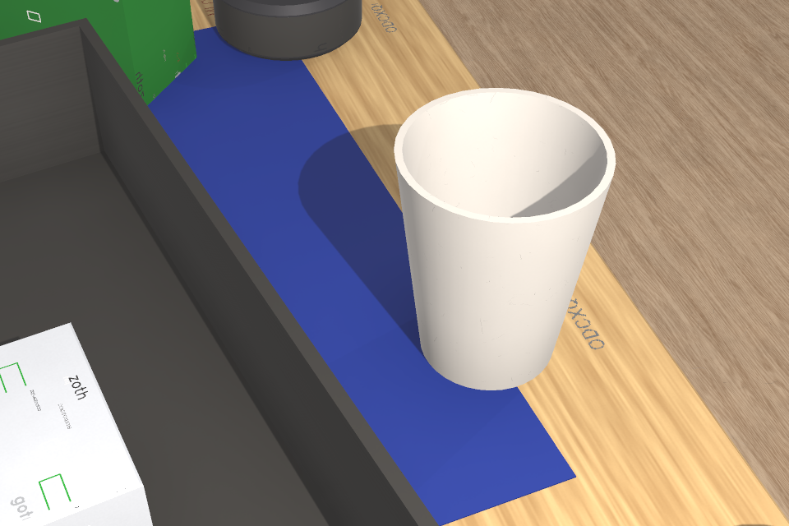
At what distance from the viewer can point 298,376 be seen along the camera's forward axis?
393 millimetres

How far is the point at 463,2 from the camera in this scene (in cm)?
211.8

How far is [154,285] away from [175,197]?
5.4 cm

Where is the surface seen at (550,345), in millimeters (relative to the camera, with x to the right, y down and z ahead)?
(63, 33, 463)

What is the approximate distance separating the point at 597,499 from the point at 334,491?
101 mm

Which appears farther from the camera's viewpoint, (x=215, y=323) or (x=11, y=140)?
(x=11, y=140)

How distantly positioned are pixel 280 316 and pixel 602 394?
0.489ft

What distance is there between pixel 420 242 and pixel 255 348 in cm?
7.5

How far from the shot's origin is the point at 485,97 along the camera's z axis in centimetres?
44.8

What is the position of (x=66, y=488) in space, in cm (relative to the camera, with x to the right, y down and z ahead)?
(-9.7, 6.7, 34.0)

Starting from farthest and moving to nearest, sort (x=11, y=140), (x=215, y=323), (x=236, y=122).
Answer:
(x=236, y=122)
(x=11, y=140)
(x=215, y=323)

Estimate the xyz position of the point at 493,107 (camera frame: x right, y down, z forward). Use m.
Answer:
(0.039, -0.061, 0.451)

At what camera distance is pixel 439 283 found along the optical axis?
42.9 centimetres

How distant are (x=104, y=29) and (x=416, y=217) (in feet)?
0.809

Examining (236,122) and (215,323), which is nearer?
(215,323)

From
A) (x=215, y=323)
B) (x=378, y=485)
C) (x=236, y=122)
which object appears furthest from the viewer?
(x=236, y=122)

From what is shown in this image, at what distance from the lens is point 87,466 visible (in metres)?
0.346

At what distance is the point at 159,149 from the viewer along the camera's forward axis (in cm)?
46.5

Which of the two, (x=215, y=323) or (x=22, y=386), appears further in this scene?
(x=215, y=323)

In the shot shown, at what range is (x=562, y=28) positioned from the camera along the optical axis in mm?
2056

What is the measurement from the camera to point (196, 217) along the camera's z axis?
0.449 metres

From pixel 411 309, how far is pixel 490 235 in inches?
4.43

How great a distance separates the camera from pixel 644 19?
2082mm
